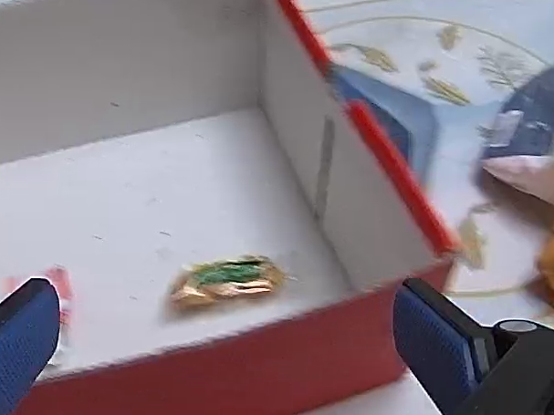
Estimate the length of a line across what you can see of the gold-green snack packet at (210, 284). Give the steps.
Physical size ≈ 5.6 cm
Endpoints: (170, 293), (279, 269)
Apparent size = √((279 − 170)² + (293 − 269)²) = 112 px
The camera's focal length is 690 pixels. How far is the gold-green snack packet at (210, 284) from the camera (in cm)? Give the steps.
Distance = focal length × physical size ÷ apparent size = 690 × 5.6 ÷ 112 = 34.5 cm
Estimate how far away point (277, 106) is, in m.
0.406
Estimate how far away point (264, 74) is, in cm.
42.2
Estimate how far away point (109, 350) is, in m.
0.320
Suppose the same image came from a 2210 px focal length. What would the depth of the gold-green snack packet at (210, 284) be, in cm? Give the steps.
Distance = focal length × physical size ÷ apparent size = 2210 × 5.6 ÷ 112 = 110.5 cm
